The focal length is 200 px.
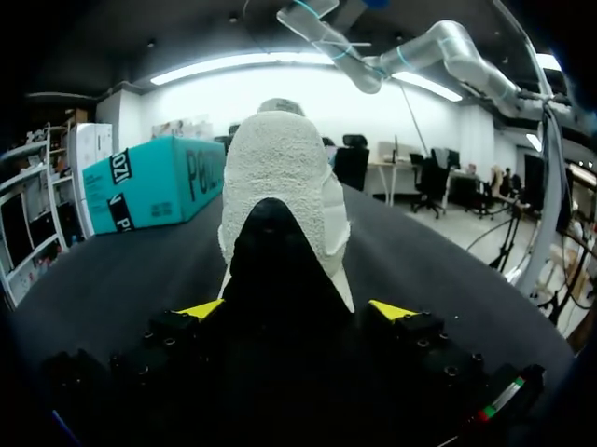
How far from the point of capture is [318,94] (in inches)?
106.52

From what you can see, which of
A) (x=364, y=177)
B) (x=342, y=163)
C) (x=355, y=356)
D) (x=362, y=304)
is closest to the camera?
(x=355, y=356)

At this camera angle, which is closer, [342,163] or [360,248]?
[360,248]

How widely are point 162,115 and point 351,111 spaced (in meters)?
3.34

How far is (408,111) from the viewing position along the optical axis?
9.488ft

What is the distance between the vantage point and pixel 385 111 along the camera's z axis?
2880 mm

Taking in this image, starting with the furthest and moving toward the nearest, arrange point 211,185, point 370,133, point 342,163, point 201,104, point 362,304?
point 370,133 > point 201,104 > point 342,163 > point 211,185 > point 362,304

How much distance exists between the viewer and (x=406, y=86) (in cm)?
268.4

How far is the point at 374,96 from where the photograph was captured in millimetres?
2766

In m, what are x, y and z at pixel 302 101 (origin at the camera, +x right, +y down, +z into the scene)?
(0.060, -2.060, 2.730)

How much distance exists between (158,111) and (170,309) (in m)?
3.99

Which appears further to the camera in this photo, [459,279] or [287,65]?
[287,65]

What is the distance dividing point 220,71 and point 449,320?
379.8 cm

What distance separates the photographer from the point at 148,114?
2.37 metres

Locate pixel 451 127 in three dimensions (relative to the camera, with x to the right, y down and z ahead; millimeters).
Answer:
(3475, -2310, 3014)

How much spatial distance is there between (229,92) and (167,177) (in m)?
3.23

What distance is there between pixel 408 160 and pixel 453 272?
12.018ft

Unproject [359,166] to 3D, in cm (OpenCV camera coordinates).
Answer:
(71.9, -74.1, 218.5)

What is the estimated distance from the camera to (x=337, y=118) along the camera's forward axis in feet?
9.47

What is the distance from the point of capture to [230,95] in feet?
8.31

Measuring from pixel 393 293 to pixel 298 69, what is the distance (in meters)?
3.59

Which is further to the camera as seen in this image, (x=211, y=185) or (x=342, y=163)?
(x=342, y=163)

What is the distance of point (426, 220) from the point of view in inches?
96.41
